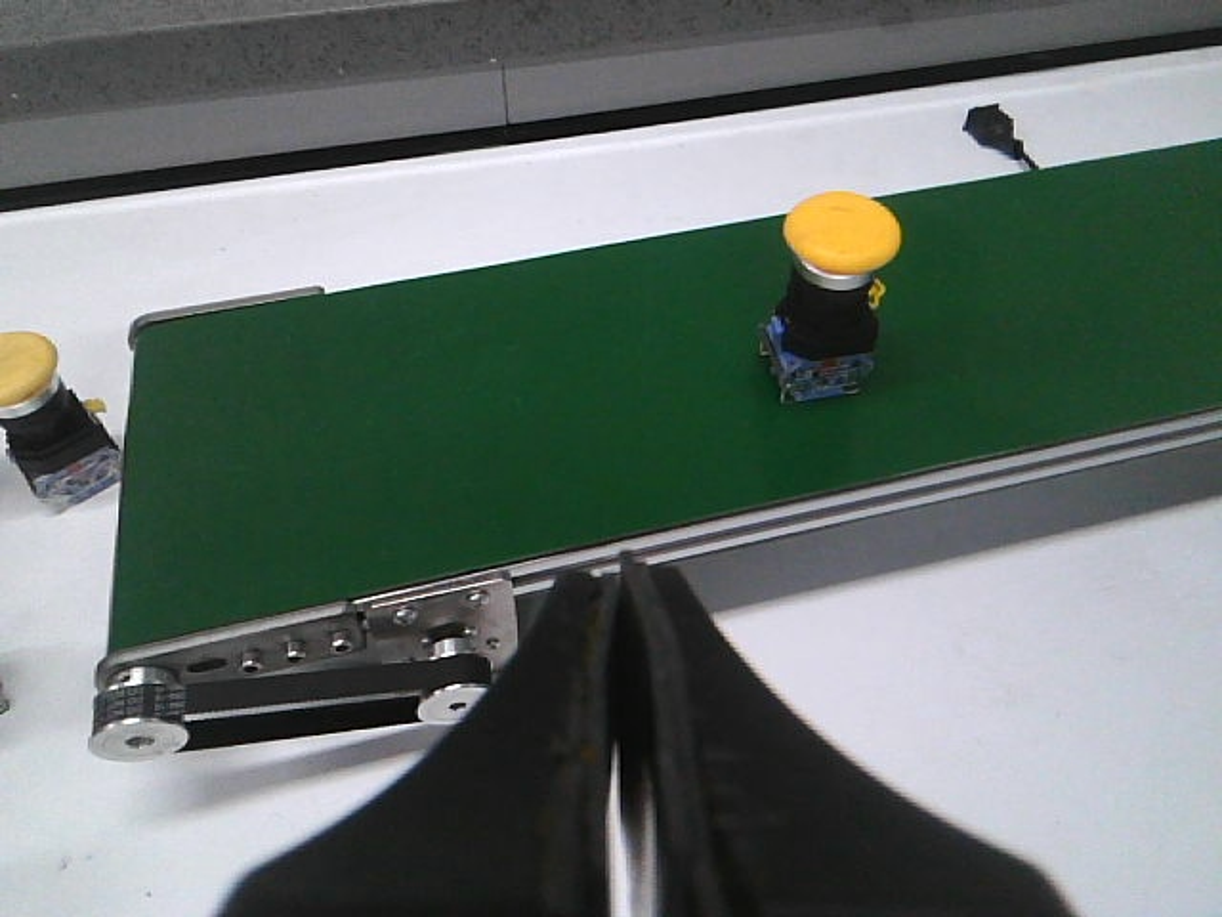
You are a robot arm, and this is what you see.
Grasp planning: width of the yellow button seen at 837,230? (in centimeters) 3.9cm.
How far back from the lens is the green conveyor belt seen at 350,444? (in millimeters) 352mm.
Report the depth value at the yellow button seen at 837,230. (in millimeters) 323mm.
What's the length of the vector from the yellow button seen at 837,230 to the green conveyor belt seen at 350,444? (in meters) 0.192m.
